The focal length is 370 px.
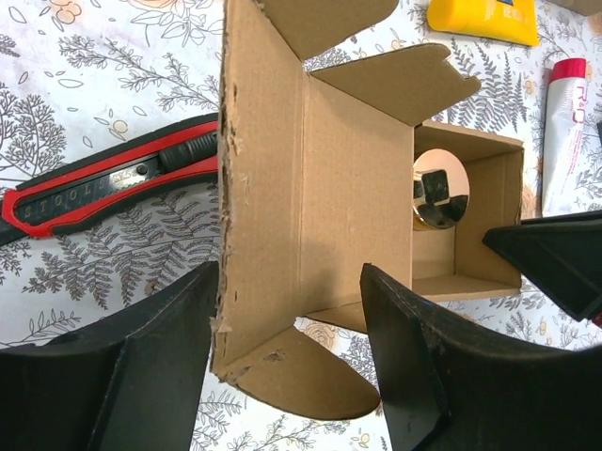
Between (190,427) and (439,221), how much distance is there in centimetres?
19.5

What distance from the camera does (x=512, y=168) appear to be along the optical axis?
27.5 cm

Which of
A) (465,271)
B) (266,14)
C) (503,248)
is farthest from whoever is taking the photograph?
(465,271)

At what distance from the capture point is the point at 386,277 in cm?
12.7

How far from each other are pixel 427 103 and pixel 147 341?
174 millimetres

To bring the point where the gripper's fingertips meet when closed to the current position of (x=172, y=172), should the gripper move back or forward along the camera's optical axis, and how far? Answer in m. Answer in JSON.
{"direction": "forward", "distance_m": 0.052}

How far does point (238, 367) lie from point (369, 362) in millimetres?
197

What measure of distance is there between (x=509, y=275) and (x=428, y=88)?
17.3cm

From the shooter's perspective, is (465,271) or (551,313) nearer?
(465,271)

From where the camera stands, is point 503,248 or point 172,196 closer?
point 172,196

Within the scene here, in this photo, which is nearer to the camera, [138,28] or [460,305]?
[138,28]

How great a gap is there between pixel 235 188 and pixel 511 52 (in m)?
0.38

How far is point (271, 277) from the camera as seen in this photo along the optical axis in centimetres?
12.8

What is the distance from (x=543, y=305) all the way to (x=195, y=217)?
36.2 cm

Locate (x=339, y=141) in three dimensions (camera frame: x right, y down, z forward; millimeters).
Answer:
(21, -40, 168)

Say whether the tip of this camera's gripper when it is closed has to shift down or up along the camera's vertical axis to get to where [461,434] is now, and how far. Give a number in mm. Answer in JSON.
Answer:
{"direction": "down", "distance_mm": 20}

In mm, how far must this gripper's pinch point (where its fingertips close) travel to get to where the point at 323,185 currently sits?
41

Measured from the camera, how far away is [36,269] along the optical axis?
0.620 ft

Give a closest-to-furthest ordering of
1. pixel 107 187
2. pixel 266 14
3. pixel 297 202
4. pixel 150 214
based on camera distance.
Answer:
pixel 266 14 → pixel 297 202 → pixel 107 187 → pixel 150 214

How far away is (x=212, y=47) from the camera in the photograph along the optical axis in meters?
0.23

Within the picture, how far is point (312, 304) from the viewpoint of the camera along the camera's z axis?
0.514 ft

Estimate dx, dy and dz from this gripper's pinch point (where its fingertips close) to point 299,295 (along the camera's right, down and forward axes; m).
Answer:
(0.004, 0.009, 0.000)

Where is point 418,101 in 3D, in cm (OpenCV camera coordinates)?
(6.3, -6.4, 18.5)

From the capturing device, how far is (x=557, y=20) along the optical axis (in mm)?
391

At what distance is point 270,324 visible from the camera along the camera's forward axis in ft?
0.42

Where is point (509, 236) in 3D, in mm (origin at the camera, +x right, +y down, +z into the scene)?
(153, 5, 260)

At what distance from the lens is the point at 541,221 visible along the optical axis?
0.887 feet
